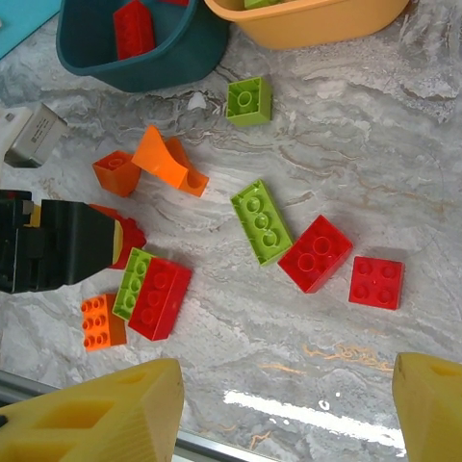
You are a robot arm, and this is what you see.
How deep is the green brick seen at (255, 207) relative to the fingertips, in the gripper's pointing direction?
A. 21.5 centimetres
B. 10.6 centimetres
A. 21.5 centimetres
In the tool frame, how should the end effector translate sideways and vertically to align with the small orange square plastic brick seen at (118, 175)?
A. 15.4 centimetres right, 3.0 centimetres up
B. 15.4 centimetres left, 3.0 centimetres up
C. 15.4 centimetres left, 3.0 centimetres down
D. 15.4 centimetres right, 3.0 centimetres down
C. 15.4 centimetres left, 3.0 centimetres down
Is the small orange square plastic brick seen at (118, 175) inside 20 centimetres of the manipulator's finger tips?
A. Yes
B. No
B. No
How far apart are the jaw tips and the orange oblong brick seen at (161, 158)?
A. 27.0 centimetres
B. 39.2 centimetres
A. 27.0 centimetres
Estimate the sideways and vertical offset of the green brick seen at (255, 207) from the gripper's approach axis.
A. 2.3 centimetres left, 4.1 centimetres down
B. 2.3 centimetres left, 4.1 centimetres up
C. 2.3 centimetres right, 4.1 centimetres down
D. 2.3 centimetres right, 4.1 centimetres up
A. 2.3 centimetres left, 4.1 centimetres down
